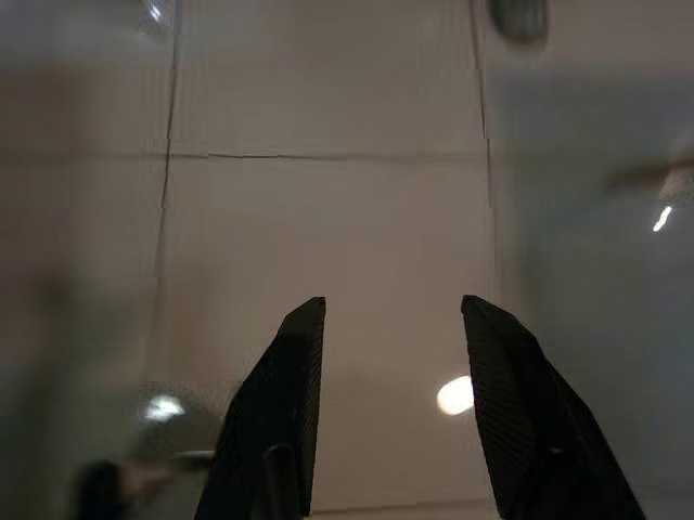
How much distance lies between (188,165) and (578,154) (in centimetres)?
75.8

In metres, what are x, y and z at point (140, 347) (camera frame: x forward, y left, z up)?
(0.747, 0.353, -0.158)

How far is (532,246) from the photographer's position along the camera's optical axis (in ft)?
2.709

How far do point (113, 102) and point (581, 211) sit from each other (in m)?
0.943

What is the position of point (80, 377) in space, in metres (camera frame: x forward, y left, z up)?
(0.765, 0.466, -0.215)

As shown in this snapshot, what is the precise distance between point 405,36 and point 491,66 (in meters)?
0.189

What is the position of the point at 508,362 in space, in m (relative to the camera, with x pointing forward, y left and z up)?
(0.080, -0.029, -0.020)

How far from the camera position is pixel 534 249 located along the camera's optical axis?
82.5cm

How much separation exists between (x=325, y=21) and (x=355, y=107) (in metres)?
0.211

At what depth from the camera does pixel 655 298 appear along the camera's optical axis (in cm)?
83.6

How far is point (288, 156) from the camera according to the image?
2.741 ft

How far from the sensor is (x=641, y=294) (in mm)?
836

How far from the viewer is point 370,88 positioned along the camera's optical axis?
87.8 cm

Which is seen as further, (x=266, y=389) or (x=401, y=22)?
(x=401, y=22)

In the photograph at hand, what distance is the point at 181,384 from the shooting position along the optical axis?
2.351ft

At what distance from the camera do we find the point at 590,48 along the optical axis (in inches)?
36.16

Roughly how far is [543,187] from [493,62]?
0.280m

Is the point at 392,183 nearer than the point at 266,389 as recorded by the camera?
No

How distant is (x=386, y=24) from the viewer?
912 millimetres

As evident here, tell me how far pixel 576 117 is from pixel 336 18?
1.740ft
